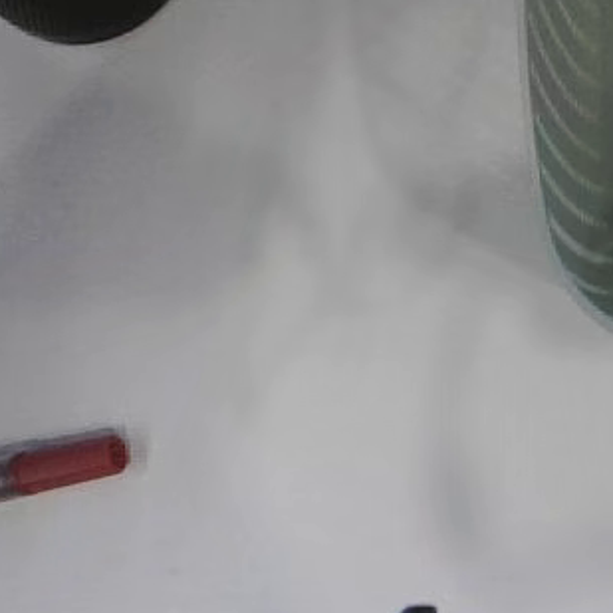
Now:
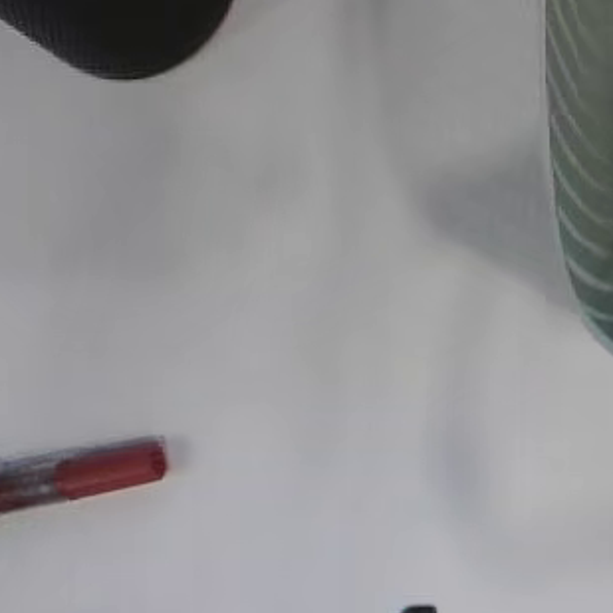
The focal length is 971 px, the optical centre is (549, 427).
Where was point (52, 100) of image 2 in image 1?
out of view
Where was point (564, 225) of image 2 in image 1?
[549, 188]
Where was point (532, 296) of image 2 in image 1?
[518, 270]
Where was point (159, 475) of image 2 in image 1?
[118, 468]
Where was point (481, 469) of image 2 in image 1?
[465, 456]
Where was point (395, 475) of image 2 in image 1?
[374, 464]
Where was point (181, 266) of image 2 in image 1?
[140, 243]
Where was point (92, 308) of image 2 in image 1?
[45, 289]
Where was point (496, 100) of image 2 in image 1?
[476, 58]
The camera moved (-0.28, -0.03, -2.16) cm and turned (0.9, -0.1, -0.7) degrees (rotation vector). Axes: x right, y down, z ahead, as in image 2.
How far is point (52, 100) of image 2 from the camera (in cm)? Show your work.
Same point in image 1: out of view, so can't triangulate
Estimated depth ≈ 34.1 cm
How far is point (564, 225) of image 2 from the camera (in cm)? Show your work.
Same point in image 1: (549, 188)
Lens distortion: small
Corrected for the turn = (549, 188) rotated by (-0.9, 0.1, 0.7) degrees = (554, 204)
Shift in y = 204 − 225 = -21 px
Pixels from centre = 204 − 427 = -223 px
Depth = (focal length × move down − pixels from centre × move ahead) / shift = (971 × (-0.03) − (-223) × (-2.16)) / (-21) = (-29.13 − 481.68) / (-21) = -510.81 / (-21) = 24.3 cm
